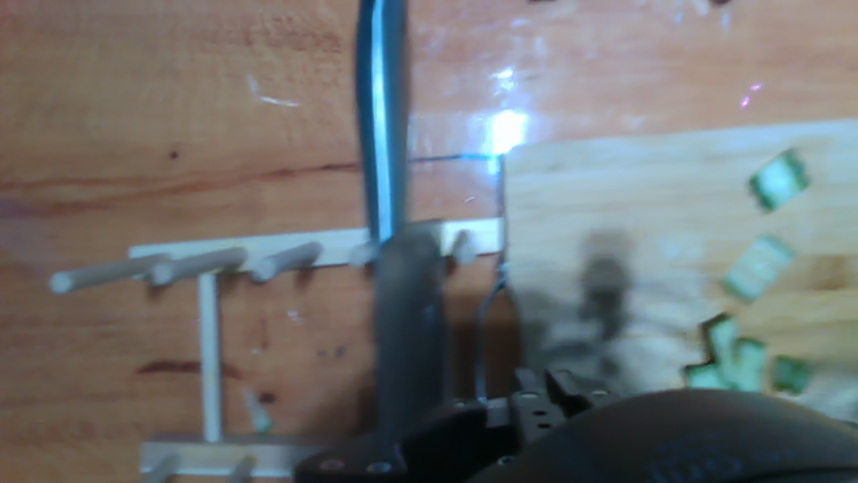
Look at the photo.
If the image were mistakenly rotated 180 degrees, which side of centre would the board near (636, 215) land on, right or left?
Left
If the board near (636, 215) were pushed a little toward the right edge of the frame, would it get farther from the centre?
Yes
